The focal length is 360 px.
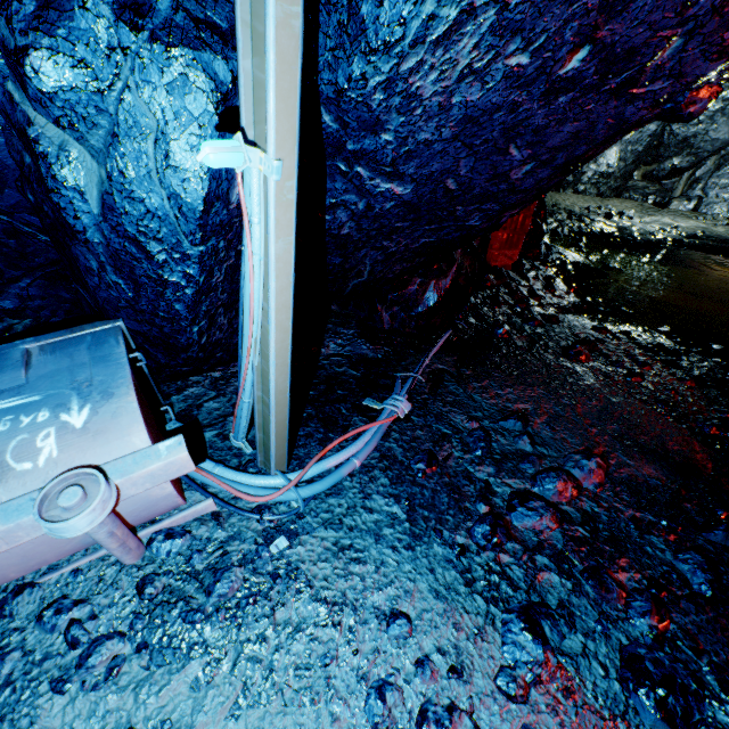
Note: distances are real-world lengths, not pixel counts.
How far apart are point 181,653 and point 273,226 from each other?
6.47ft

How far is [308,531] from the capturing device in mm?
2219

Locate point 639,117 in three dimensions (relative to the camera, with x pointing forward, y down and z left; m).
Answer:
(1.76, -1.19, -1.33)

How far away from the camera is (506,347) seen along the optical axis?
14.0 ft

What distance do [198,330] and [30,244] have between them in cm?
107

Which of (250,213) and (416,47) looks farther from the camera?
(250,213)

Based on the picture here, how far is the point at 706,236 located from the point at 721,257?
1186 mm

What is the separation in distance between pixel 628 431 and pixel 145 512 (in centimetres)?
376

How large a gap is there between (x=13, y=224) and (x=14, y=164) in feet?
1.40

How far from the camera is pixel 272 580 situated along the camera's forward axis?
1.98 m

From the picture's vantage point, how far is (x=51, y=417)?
185 cm

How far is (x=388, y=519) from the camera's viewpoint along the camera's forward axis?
2326mm

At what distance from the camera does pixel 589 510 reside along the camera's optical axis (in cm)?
252

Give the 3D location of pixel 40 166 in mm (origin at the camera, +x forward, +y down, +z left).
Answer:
(1666, -903, 1481)

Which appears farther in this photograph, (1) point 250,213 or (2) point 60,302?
(2) point 60,302

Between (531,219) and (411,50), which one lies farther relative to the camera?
(531,219)

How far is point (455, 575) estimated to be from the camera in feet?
6.82

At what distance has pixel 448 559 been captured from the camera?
7.05 feet

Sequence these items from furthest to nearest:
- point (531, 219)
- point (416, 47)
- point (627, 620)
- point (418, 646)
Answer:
point (531, 219)
point (627, 620)
point (418, 646)
point (416, 47)

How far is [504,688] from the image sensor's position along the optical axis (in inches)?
65.0

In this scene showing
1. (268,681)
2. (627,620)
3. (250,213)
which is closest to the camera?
(250,213)

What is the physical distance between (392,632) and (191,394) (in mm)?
2326

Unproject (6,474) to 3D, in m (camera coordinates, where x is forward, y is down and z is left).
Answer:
(1.68, 0.51, 1.65)
